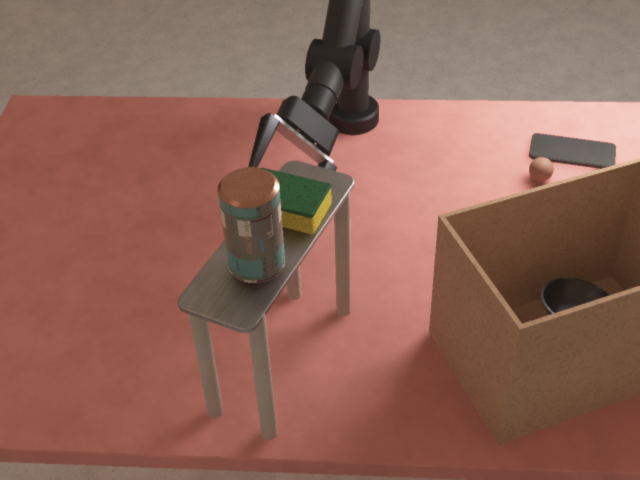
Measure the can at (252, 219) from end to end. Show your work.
Actual size ≈ 13.2 cm
Opposite edges: (245, 167), (261, 282)
Apparent size = sqrt((261 - 245)^2 + (282 - 167)^2) = 116 px
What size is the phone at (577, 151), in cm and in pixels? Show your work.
Actual size ≈ 14.1 cm
Opposite edges: (530, 145), (615, 157)
Apparent size = sqrt((615 - 530)^2 + (157 - 145)^2) = 86 px
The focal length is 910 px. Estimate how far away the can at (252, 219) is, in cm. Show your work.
Distance = focal length * actual size / apparent size = 910 * 13.2 / 116 = 103.6 cm
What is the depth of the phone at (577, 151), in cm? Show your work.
Distance = focal length * actual size / apparent size = 910 * 14.1 / 86 = 149.2 cm
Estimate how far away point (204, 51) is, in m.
3.26
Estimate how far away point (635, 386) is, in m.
1.17
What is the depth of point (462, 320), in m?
1.15
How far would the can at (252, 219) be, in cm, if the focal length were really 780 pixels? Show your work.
Distance = focal length * actual size / apparent size = 780 * 13.2 / 116 = 88.8 cm
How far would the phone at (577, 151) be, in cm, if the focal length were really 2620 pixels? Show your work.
Distance = focal length * actual size / apparent size = 2620 * 14.1 / 86 = 429.6 cm
